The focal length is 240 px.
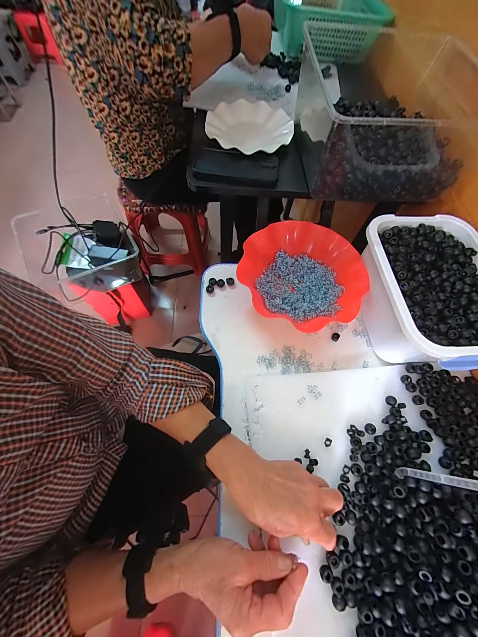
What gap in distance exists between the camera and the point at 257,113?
0.559 metres

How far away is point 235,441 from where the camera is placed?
30.6 cm

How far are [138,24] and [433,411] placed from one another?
30.25 inches

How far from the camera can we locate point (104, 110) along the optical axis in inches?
24.72

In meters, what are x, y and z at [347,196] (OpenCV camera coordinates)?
(0.204, -0.229, 0.455)

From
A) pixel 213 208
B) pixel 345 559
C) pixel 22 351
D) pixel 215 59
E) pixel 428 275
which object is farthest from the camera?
pixel 213 208

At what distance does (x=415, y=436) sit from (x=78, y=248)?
105.9 centimetres

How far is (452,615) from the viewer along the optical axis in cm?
25.1

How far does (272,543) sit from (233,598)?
68 mm

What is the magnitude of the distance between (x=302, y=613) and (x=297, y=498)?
15.9cm

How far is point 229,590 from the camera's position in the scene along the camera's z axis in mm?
243

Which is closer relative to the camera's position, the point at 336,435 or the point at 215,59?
the point at 336,435

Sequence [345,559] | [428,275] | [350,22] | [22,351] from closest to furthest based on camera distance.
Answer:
[22,351] < [345,559] < [428,275] < [350,22]

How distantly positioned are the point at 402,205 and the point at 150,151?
0.679 metres

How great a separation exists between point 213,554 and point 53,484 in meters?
0.204

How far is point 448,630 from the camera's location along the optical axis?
0.247 m

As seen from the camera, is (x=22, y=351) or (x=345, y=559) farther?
(x=345, y=559)

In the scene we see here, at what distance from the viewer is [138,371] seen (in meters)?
0.316

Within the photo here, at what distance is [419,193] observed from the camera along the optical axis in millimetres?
458

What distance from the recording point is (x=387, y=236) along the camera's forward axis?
0.421 metres

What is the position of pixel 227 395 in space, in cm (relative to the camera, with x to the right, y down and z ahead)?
(-1.9, 12.5, 39.4)

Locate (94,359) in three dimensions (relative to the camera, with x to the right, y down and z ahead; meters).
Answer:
(-0.160, 0.046, 0.268)
